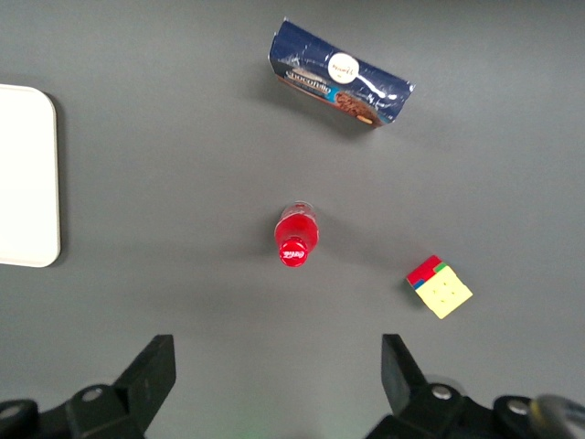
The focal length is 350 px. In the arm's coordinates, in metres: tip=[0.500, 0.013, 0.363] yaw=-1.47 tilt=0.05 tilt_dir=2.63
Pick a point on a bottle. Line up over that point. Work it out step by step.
Bottle: at (297, 230)
Spot straight below the gripper: (293, 240)
Gap right in the picture ≈ 0.003 m
Gap up in the picture ≈ 0.005 m
Picture right, in the arm's axes = (cos(yaw), sin(yaw)) = (cos(-1.47), sin(-1.47)) = (0.101, -0.995)
Picture up, in the arm's axes = (-sin(yaw), cos(yaw)) = (0.995, 0.101)
Move = gap right × picture right + gap up × picture up = 0.003 × (0.101, -0.995) + 0.005 × (0.995, 0.101) = (0.005, -0.002) m
New position = tip + move = (0.500, 0.013) + (0.005, -0.002) = (0.505, 0.011) m
Distance to move = √(0.005² + (-0.002)²) = 0.005 m
Lined up to begin with (within 0.02 m)? 0.005 < 0.02, so yes
